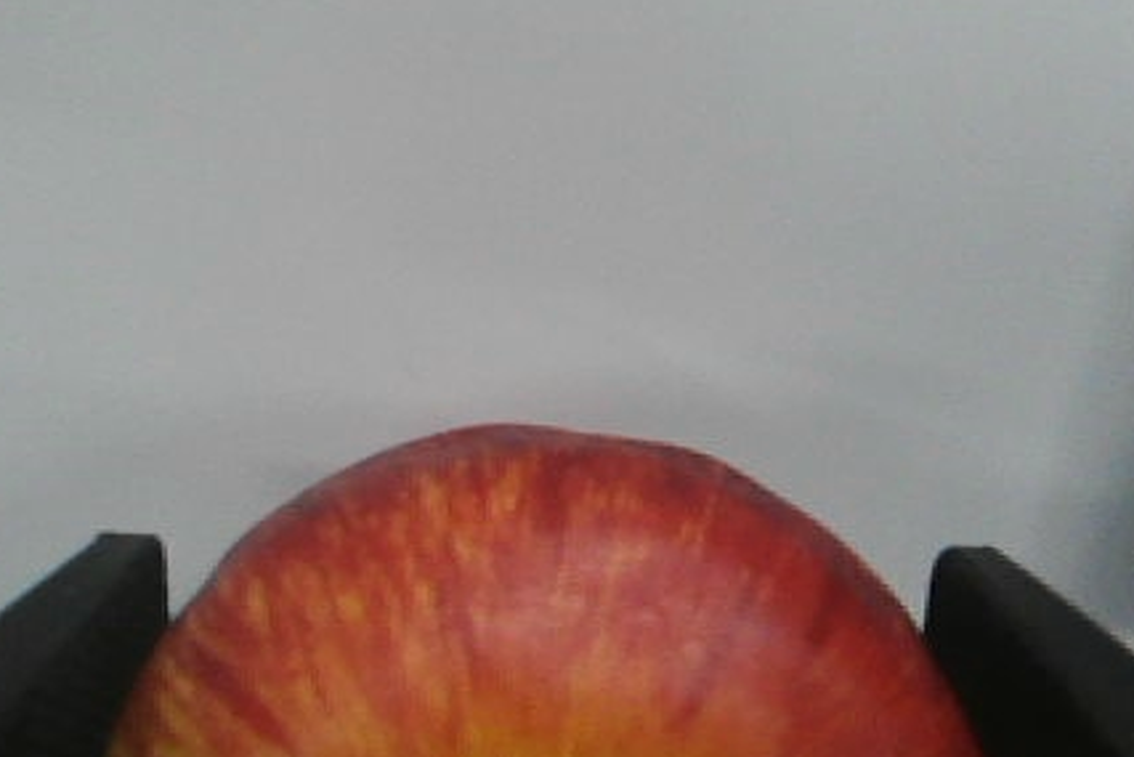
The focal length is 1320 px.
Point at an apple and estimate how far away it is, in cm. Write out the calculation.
Location: (537, 707)
Endpoints: (126, 706), (957, 706)
Apparent size = 957 - 126 = 831 px
Physical size ~ 5.9 cm
Depth = focal length * physical size / apparent size = 1320 * 5.9 / 831 = 9.4 cm
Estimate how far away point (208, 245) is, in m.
0.160
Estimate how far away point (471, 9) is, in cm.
15.1
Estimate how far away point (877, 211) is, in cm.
15.8
